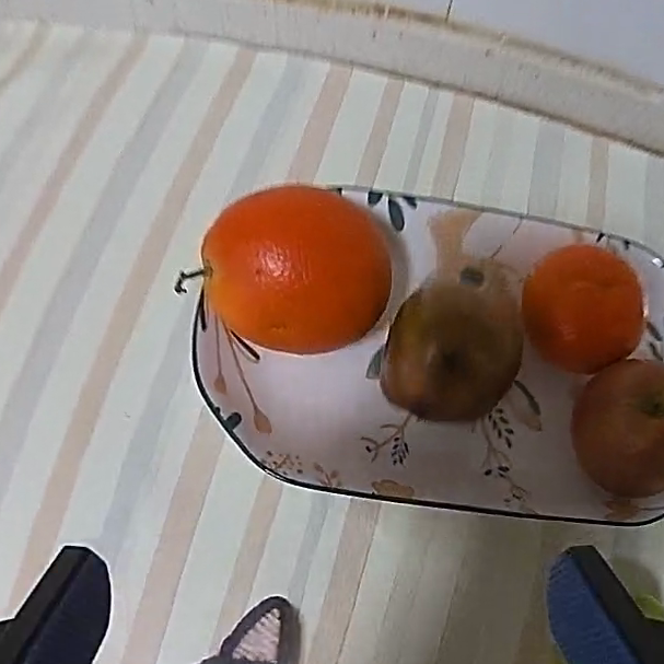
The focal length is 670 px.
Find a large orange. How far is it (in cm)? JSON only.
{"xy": [299, 267], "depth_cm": 27.2}
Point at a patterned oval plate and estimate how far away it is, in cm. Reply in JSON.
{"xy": [317, 420], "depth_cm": 31.8}
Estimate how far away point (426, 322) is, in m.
0.28
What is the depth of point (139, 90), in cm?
39.6
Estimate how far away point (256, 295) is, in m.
0.27
